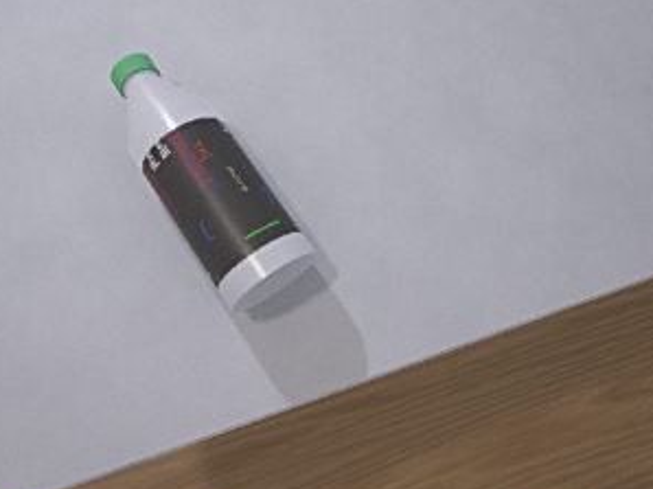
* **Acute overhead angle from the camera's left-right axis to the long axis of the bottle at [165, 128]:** 55°
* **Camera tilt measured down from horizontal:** 74°
